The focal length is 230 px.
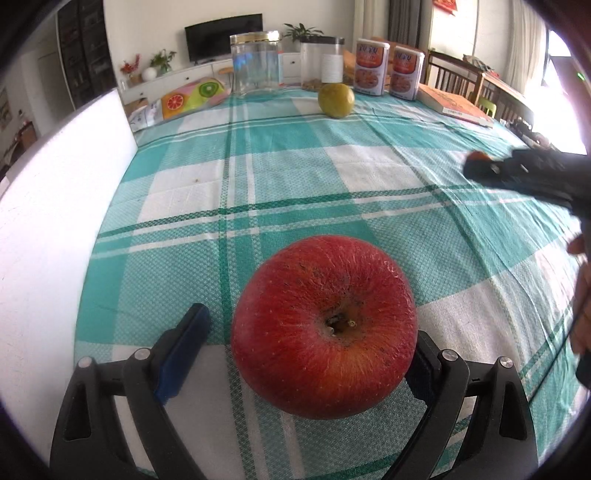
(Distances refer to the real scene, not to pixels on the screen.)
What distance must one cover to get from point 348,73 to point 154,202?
0.449 meters

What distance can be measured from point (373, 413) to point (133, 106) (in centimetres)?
274.9

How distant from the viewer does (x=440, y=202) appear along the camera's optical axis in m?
0.167

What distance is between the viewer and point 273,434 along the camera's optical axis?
0.077m

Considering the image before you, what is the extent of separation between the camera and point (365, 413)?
0.082 m

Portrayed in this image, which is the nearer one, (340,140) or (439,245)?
(439,245)

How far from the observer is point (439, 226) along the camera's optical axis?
15.1cm

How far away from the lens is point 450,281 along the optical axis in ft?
0.403

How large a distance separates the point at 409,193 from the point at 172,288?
19.3 centimetres

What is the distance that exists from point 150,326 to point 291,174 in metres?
0.157

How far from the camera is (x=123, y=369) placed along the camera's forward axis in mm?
55

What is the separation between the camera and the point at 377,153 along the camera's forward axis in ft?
0.696

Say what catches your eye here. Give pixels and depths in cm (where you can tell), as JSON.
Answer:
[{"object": "red apple", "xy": [325, 329], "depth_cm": 6.3}, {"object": "white board", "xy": [48, 229]}]

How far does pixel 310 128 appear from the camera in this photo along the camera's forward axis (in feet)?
0.808

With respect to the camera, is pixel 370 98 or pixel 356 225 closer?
pixel 356 225

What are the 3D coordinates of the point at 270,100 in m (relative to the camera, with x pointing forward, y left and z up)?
(0.323, 0.037, 0.239)

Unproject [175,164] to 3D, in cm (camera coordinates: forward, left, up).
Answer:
(20.8, 12.4, 8.4)

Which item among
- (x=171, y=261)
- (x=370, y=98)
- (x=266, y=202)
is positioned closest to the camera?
(x=171, y=261)
